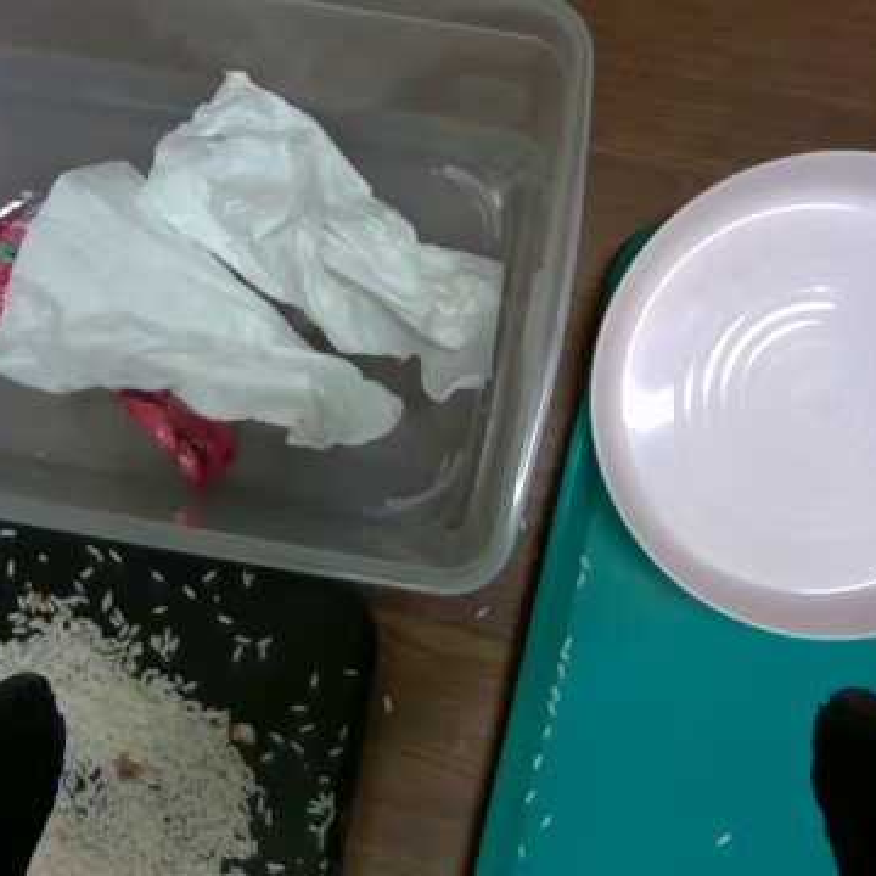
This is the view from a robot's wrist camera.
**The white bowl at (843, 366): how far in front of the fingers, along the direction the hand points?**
23.2 cm.

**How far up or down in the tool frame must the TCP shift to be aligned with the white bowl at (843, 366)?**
Down: 4.2 cm.

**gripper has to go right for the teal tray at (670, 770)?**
Yes.

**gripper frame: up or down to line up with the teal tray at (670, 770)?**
Down.

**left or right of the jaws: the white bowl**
Right.

